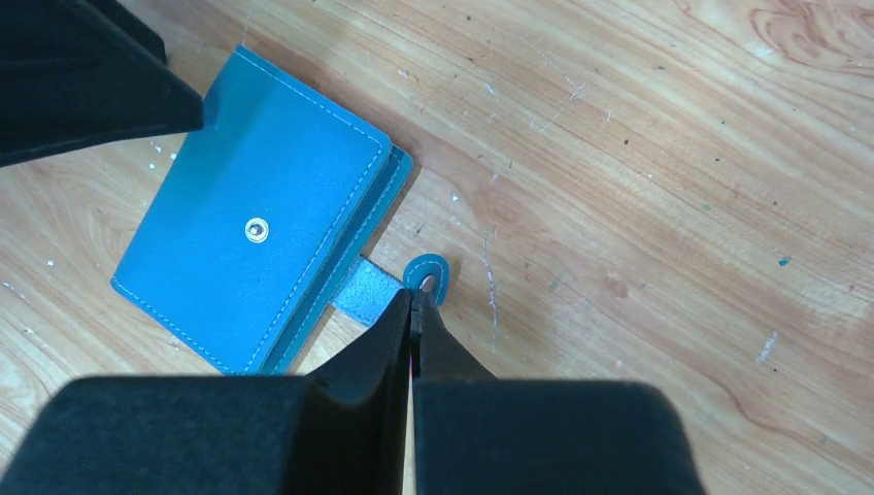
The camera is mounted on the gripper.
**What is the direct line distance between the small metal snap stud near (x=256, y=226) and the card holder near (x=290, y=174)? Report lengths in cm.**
2.2

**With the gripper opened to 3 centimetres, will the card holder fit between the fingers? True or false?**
False.

